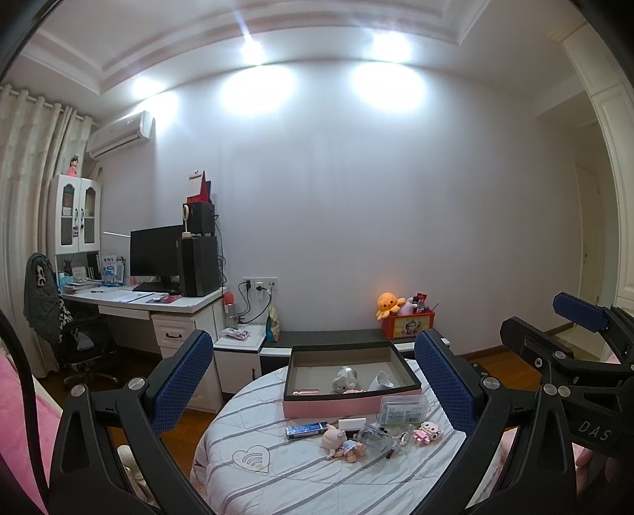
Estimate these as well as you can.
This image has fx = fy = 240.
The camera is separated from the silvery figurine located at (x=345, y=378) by 0.47 m.
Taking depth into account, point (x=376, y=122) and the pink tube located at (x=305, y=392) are 1.73 m apart.
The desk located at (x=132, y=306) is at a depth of 1.12 m.
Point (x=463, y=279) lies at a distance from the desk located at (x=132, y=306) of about 2.22 m.
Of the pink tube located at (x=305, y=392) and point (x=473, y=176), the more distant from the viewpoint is point (x=473, y=176).
